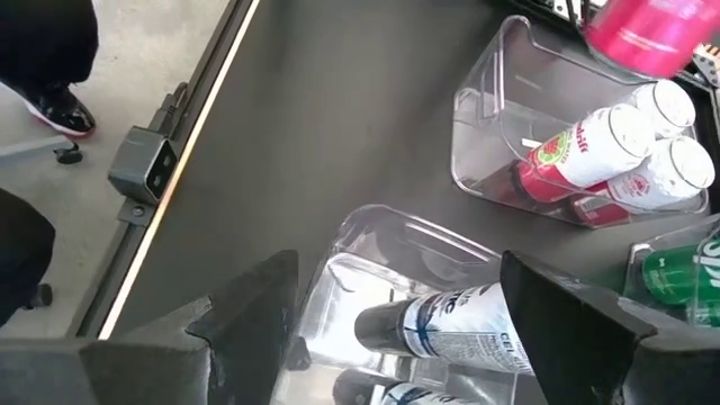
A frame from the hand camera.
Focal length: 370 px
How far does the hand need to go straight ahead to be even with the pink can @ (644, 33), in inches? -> Still 5.9 in.
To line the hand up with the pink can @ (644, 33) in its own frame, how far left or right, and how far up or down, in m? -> It's 0.162 m to the right and 0.076 m up in the gripper's frame.
